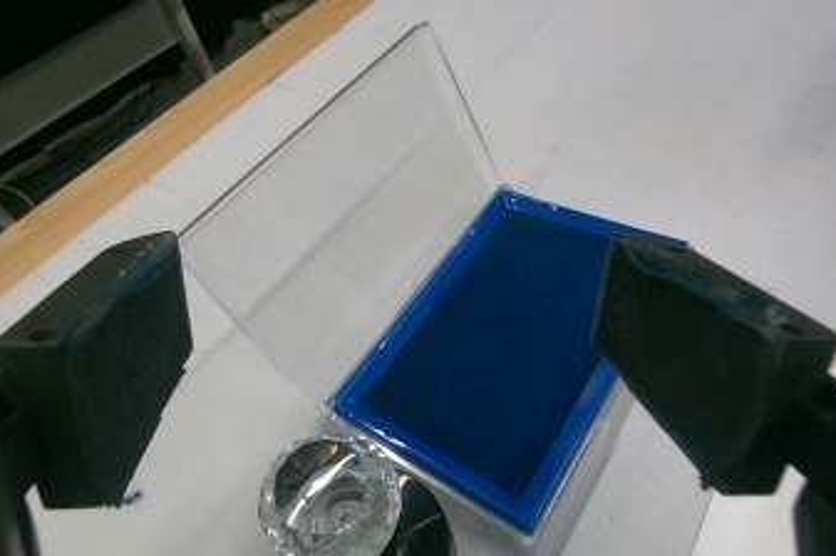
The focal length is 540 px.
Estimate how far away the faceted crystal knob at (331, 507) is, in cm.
12.6
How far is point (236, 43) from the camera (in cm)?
200.0
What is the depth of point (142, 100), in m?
1.80
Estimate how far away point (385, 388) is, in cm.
20.3
